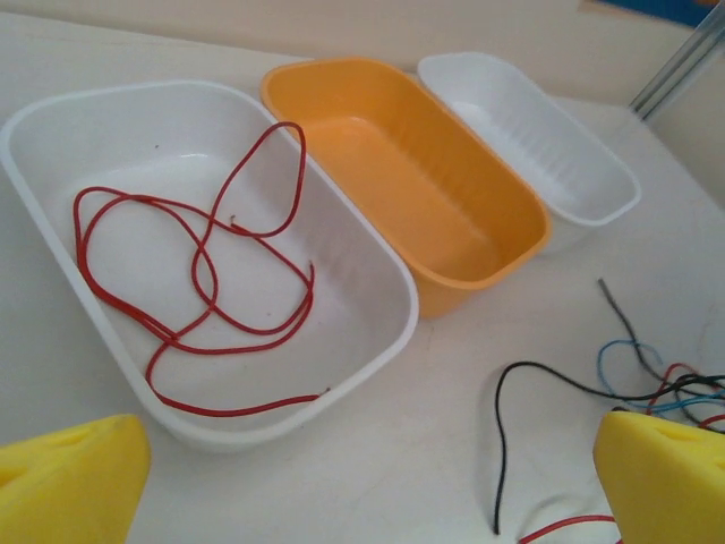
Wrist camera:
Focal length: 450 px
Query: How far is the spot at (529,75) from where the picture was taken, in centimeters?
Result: 64.7
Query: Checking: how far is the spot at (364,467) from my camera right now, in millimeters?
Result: 263
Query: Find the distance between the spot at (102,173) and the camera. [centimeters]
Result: 31.2
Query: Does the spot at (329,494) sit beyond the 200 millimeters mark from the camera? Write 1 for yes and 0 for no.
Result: 1
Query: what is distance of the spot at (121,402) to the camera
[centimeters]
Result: 24.0
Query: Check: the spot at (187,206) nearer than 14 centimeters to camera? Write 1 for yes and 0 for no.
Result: 0
